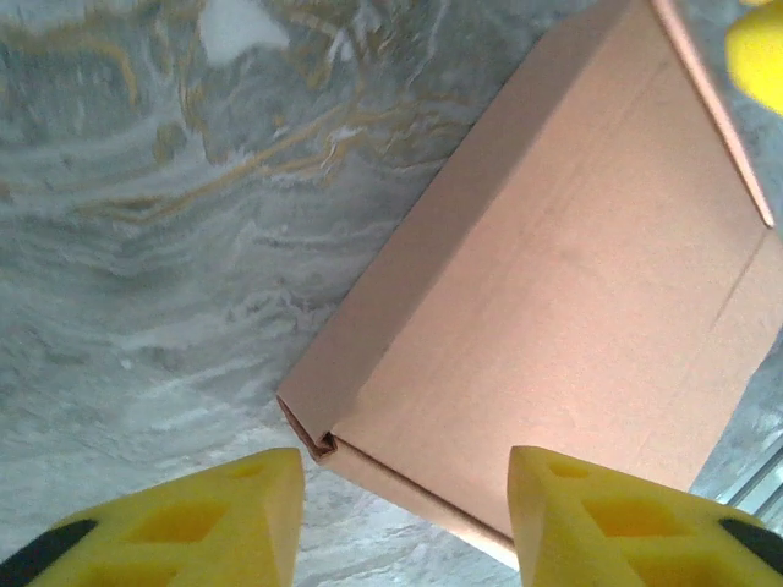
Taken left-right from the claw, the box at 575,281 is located 4.7 centimeters to the right.
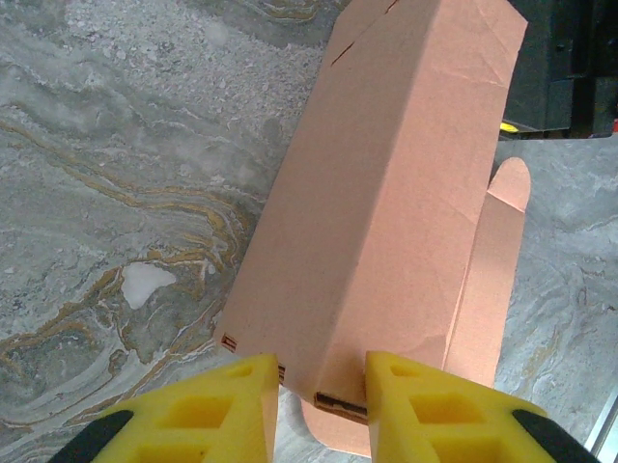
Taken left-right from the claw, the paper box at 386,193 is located 1.8 centimeters to the right.
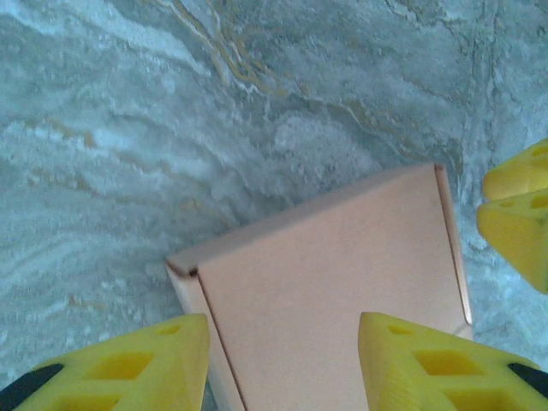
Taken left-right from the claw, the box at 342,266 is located 2.8 centimeters to the right.
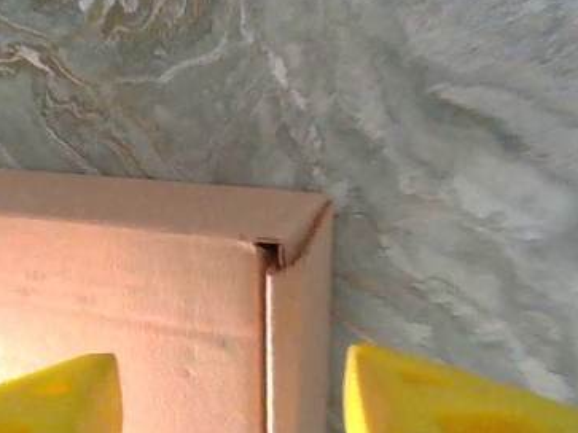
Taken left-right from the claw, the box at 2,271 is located 4.7 centimeters to the left.
